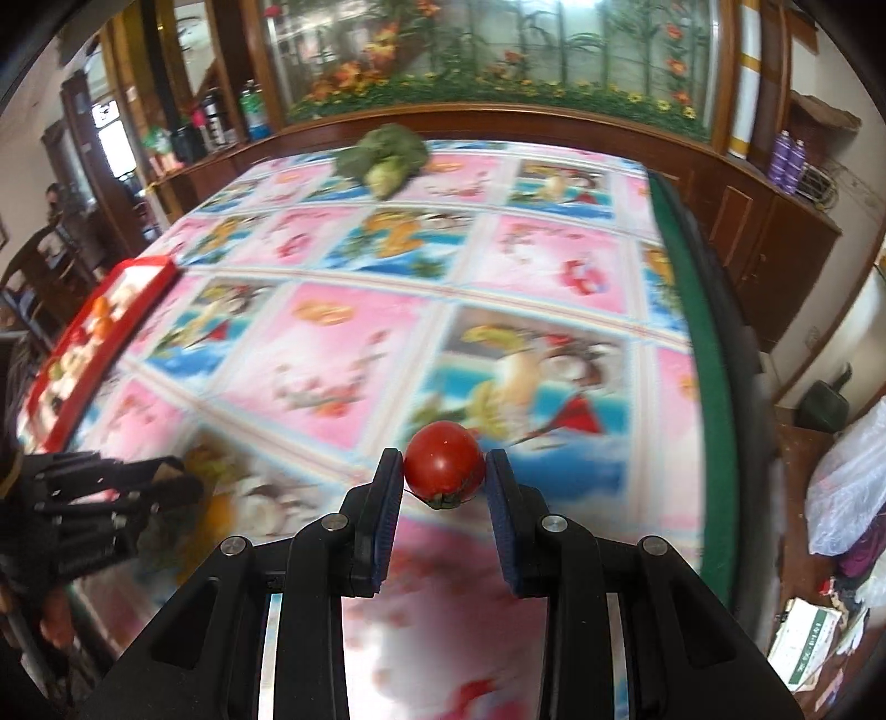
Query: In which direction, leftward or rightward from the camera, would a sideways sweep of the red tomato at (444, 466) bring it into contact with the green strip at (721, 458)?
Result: Rightward
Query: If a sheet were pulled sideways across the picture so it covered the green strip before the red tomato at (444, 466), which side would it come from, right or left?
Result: Right
